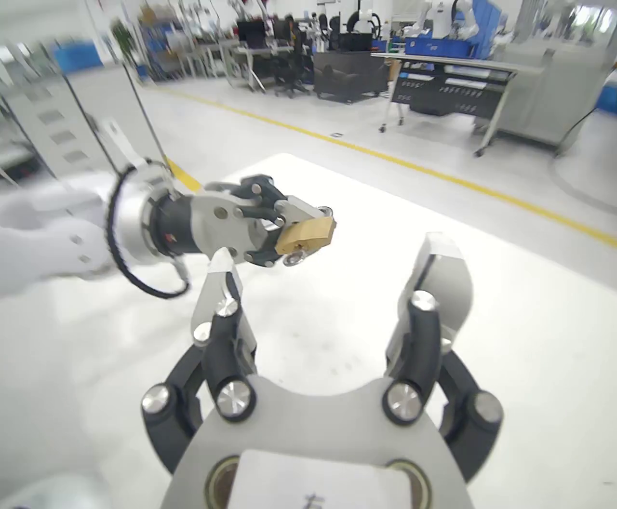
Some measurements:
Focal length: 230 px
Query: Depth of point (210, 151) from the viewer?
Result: 104.2 inches
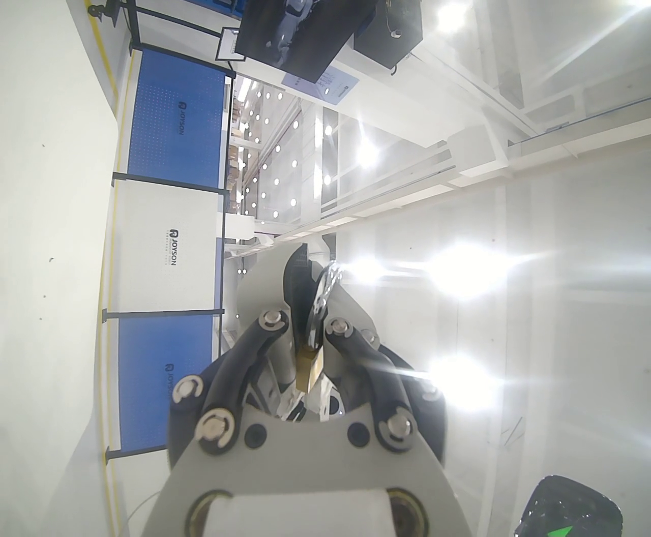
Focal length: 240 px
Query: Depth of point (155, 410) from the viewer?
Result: 101.4 inches
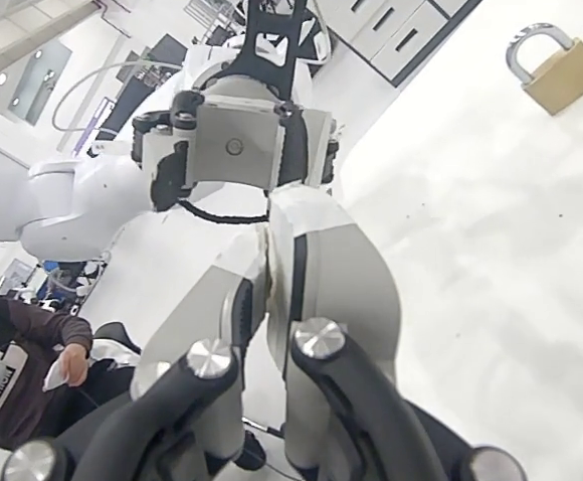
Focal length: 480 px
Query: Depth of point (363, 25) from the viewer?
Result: 92.3 inches
